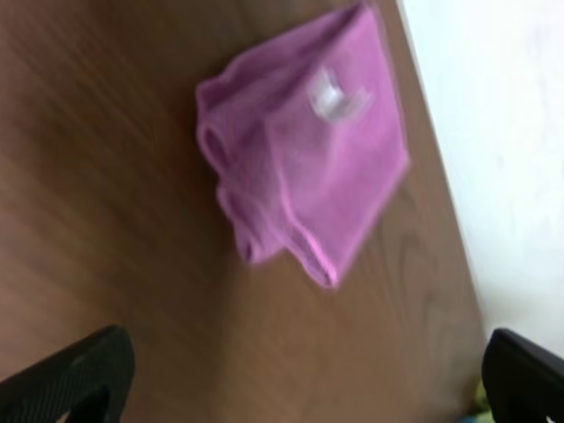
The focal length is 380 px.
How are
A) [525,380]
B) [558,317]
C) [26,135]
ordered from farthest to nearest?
[558,317]
[26,135]
[525,380]

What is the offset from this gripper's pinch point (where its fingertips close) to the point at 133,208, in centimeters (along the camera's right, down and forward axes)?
(-8.2, -3.5, 10.7)

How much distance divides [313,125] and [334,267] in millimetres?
93

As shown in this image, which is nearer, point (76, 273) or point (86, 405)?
point (86, 405)

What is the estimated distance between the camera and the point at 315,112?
0.714 ft

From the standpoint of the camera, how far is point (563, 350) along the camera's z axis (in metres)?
0.58

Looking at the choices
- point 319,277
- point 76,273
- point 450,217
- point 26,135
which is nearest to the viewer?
point 26,135

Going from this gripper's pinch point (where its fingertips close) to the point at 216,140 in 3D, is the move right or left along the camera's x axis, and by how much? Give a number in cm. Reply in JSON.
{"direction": "left", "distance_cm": 3.9}

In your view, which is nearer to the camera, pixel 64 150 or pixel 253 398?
pixel 64 150

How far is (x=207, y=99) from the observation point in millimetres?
206

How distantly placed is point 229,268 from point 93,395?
0.17m

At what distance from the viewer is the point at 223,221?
242 mm

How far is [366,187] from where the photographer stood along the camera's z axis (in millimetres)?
270

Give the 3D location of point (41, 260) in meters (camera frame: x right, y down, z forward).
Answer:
(-0.109, 0.022, 0.179)

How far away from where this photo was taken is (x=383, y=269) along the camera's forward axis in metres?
0.38

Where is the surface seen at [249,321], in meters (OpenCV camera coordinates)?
(-0.023, 0.078, 0.272)

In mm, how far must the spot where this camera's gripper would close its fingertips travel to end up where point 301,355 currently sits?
239

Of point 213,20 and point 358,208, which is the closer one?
point 213,20

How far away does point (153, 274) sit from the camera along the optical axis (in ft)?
0.71

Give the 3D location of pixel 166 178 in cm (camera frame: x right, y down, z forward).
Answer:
(-6.3, -1.8, 21.1)

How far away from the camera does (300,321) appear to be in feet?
1.01

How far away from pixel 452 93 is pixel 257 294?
0.862 feet

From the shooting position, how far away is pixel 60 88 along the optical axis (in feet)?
0.56

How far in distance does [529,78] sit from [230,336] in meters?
0.31

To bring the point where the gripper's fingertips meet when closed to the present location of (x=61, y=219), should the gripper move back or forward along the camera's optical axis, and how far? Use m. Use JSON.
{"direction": "forward", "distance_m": 0.086}

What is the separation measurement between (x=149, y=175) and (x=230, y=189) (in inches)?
1.68

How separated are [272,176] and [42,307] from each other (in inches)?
5.01
